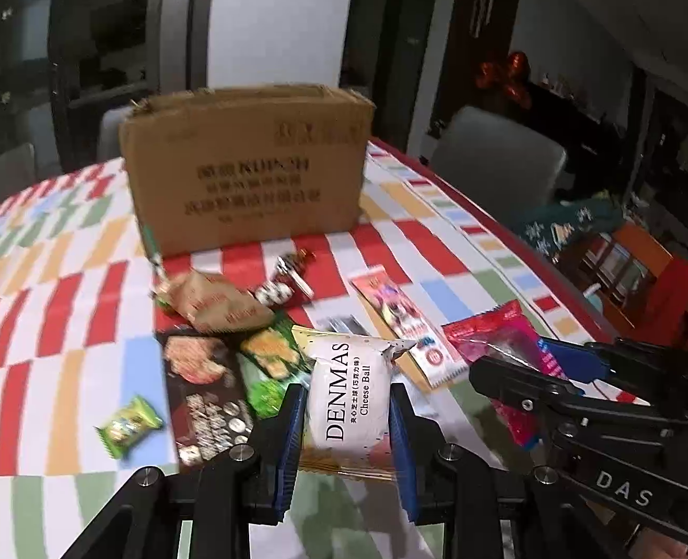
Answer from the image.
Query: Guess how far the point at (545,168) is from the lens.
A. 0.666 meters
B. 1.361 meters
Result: A.
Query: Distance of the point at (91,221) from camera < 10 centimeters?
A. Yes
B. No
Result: B.
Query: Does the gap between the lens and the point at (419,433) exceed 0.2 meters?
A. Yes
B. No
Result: B.
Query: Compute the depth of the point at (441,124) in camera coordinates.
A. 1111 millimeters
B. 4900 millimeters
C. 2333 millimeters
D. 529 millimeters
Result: C.
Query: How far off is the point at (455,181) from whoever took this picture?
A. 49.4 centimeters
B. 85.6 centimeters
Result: B.
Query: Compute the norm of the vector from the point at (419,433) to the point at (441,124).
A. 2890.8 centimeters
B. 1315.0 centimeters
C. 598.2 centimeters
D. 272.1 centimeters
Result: D.
